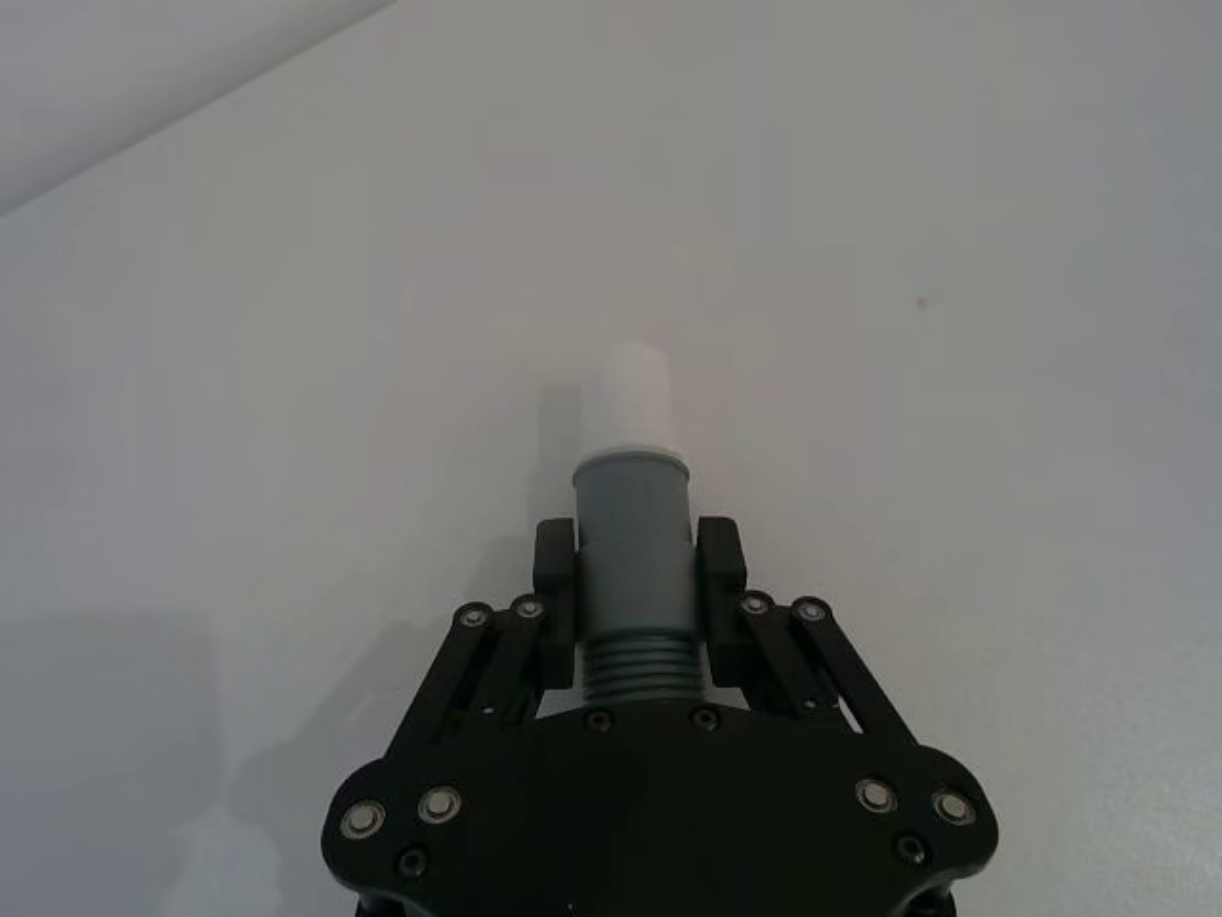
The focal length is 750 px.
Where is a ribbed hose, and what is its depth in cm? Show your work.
Position in the image: (631, 667)
Edges: (585, 669), (701, 669)
Size in pixels = 701 − 585 = 116 px
True size ≈ 2.2 cm
Distance from the camera = focal length × true size ÷ size in pixels = 750 × 2.2 ÷ 116 = 14.2 cm
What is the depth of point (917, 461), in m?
0.170
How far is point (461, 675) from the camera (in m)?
0.127
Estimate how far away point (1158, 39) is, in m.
0.225
